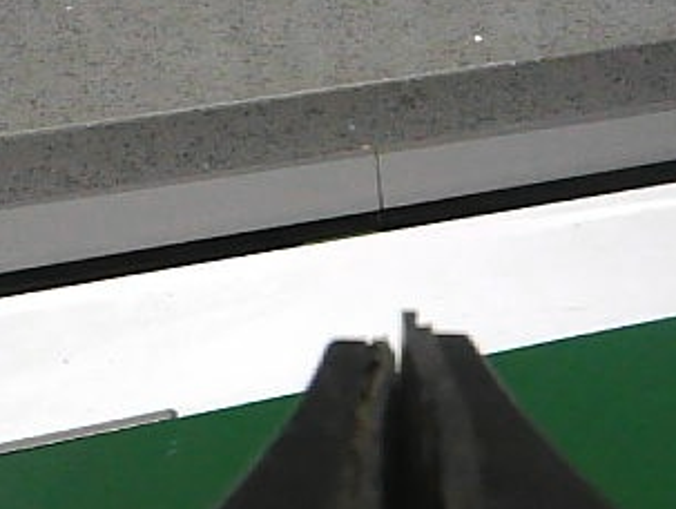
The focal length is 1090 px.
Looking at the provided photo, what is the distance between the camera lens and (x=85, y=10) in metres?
0.663

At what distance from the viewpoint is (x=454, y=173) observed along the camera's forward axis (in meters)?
0.604

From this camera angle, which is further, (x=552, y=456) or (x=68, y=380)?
(x=68, y=380)

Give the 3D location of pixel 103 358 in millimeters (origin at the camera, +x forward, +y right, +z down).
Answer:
(556, -115, 51)

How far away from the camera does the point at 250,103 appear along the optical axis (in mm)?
555

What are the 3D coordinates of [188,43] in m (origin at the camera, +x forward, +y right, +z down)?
(0.613, -0.084, -0.119)

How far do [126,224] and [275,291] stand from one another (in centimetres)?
9.0

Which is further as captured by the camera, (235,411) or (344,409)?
(235,411)

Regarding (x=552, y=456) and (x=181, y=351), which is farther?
(x=181, y=351)

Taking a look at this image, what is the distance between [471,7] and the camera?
61.3cm

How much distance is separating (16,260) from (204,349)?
12.7cm

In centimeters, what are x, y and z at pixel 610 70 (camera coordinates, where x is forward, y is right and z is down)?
(57.0, 14.5, -9.8)

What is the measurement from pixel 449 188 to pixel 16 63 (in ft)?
0.824

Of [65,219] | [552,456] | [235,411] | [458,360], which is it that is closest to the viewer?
[552,456]

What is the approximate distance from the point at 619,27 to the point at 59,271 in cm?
33.2

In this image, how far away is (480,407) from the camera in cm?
10.0

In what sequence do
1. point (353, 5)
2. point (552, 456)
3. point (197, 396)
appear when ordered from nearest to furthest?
point (552, 456), point (197, 396), point (353, 5)

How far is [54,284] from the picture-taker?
61.2cm

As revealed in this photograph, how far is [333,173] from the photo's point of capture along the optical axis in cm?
59.3

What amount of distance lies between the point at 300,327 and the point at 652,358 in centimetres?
20.1

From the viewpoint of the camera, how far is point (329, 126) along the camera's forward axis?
570 millimetres

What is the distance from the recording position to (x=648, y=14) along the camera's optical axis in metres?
0.584

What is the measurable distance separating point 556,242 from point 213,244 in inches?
7.47
